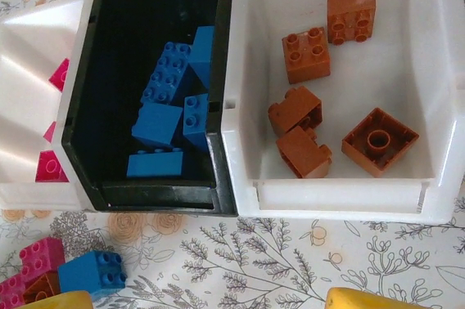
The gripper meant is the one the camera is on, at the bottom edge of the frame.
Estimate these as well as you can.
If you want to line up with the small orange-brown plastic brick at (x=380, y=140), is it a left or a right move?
Right.
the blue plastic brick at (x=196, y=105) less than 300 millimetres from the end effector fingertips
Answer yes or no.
Yes.
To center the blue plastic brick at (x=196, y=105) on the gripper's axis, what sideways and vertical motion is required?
Left by 0.006 metres, up by 0.025 metres.
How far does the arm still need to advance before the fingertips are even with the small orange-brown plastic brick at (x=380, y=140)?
~0.130 metres.
